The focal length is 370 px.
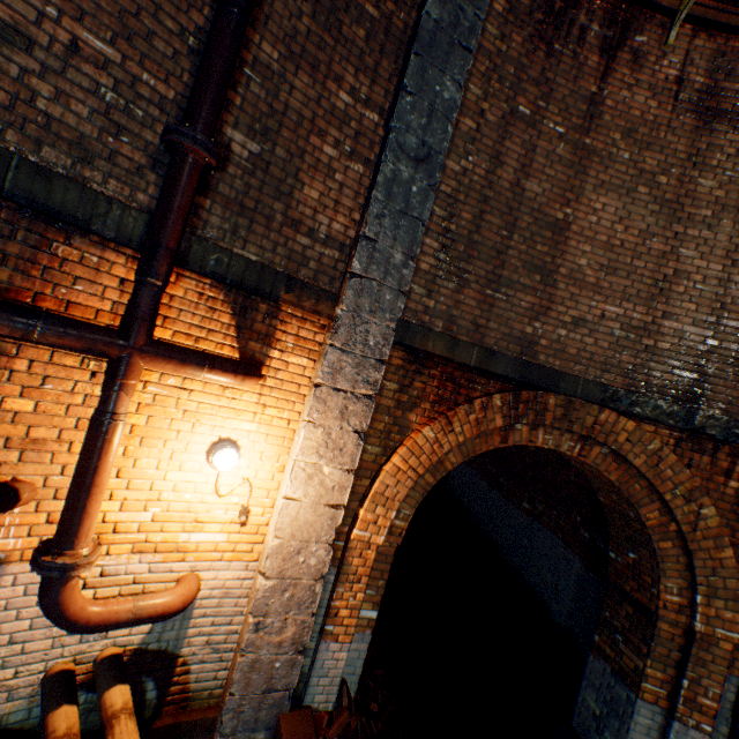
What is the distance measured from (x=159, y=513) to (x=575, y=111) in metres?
6.36

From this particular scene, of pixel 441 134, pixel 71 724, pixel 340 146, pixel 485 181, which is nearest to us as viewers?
pixel 71 724

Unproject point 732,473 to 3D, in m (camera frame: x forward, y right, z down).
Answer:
(4.32, 4.25, 1.22)

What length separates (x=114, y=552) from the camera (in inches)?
120

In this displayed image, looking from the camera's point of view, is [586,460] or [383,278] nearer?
[383,278]

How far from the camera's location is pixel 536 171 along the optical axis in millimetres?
4480

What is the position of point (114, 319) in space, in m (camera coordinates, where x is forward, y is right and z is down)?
(2.81, -1.94, -0.38)

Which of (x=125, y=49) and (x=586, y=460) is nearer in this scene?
(x=125, y=49)

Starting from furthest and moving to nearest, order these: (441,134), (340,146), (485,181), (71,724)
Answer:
(485,181), (441,134), (340,146), (71,724)

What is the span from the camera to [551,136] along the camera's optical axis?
451 cm

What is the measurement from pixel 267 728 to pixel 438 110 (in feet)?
21.4

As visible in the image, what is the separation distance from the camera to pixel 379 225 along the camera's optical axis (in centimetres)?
371

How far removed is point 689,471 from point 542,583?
15.2ft

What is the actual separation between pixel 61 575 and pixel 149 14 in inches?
155

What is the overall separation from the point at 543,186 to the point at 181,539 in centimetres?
548

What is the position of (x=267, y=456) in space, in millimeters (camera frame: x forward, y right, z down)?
(3639, -1006, 858)

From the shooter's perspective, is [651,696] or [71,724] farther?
[651,696]

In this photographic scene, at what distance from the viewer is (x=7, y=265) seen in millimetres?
2383

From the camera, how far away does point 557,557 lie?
24.5 ft

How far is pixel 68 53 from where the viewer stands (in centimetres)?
241

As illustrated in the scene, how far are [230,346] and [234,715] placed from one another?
3535 millimetres

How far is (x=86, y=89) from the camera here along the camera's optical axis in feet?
8.17

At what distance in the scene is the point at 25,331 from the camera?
221cm
